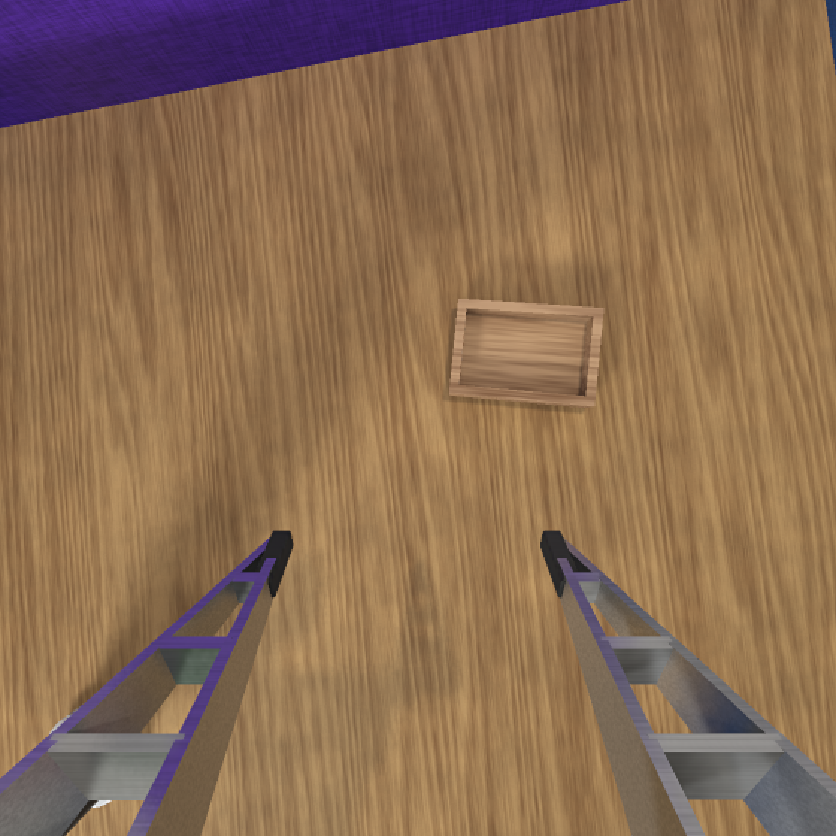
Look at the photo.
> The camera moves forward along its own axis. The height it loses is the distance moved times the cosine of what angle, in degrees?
about 6 deg
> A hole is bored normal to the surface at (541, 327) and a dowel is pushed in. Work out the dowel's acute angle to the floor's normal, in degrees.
about 1 deg
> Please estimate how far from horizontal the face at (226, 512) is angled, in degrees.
about 0 deg
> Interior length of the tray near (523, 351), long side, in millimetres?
about 106 mm
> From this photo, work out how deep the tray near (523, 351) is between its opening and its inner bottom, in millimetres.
about 18 mm
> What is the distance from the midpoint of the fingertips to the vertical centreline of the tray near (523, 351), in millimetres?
about 122 mm
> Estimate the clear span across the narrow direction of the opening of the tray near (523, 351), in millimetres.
about 67 mm
